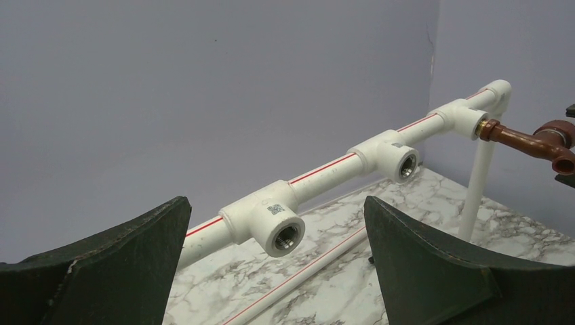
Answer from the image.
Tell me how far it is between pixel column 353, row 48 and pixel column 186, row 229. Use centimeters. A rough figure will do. 69 centimeters.
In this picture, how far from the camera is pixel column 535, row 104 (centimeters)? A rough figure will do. 68 centimeters.
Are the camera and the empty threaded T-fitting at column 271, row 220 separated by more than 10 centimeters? Yes.
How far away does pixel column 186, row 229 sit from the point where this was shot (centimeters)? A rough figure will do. 14 centimeters.
